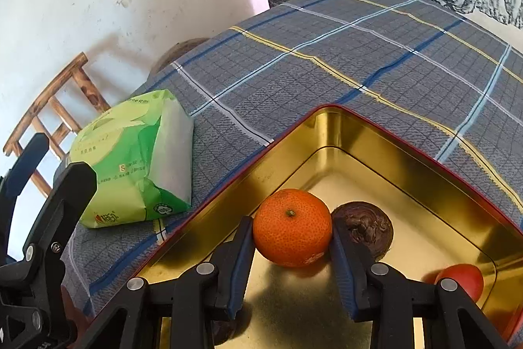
**From what you can see, is the orange at pixel (293, 227) narrow enough to fit between fingers opened to 5 centimeters? Answer in JSON.**
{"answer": true}

**What is the camera-frame offset (left/right, up/down, forward/back) of the red fruit at pixel (465, 275) relative to the orange at pixel (293, 227)? I need it in cm. Count right and up and forward as positive. Answer in JSON.**
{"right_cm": 9.8, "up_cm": -3.6, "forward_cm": -0.4}

